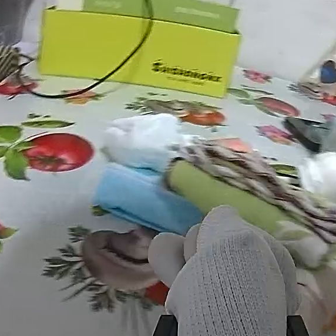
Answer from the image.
### For this photo, is the spot at pixel column 89, row 205 or the lime box located at column 92, row 43 closer to the camera?
[A] the spot at pixel column 89, row 205
[B] the lime box located at column 92, row 43
[A] the spot at pixel column 89, row 205

### how far away is the blue cloth located at column 142, row 199 from the camera in this shot
[A] 36.2 centimeters
[B] 24.6 centimeters
[B] 24.6 centimeters

### If I drew a straight line from the lime box located at column 92, row 43 to the spot at pixel column 258, row 206, how long would it be?
[A] 19.2 centimeters
[B] 37.2 centimeters
[C] 9.9 centimeters
[B] 37.2 centimeters

### which one is more distant the spot at pixel column 65, row 27 or the spot at pixel column 331, row 255
[A] the spot at pixel column 65, row 27
[B] the spot at pixel column 331, row 255
[A] the spot at pixel column 65, row 27

### The blue cloth located at column 142, row 199 from the spot at pixel column 89, row 205, distance?
[A] 9.6 centimeters
[B] 4.5 centimeters
[B] 4.5 centimeters

### Determine the distance from the spot at pixel column 331, row 255 to the spot at pixel column 65, row 27.
[A] 42.9 centimeters
[B] 30.5 centimeters
[A] 42.9 centimeters

### Which is closer to where the photo was taken from, the spot at pixel column 20, row 114 or the spot at pixel column 186, row 172?
[A] the spot at pixel column 20, row 114
[B] the spot at pixel column 186, row 172
[B] the spot at pixel column 186, row 172

### what depth is the spot at pixel column 320, row 312 at
[A] 15.8 centimeters
[B] 9.5 centimeters
[A] 15.8 centimeters

